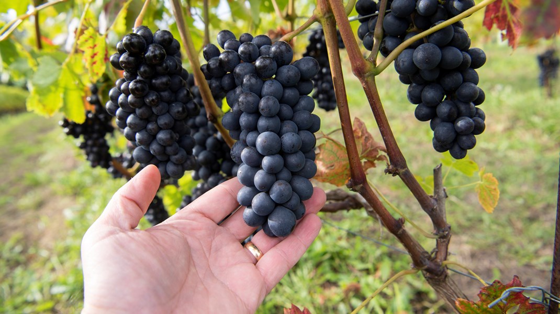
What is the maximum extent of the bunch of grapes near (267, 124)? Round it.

roughly 13 cm

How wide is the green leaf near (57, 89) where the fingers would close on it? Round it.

roughly 6 cm

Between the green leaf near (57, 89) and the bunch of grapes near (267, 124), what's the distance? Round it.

roughly 24 cm

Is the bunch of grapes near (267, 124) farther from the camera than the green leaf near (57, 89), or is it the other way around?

the green leaf

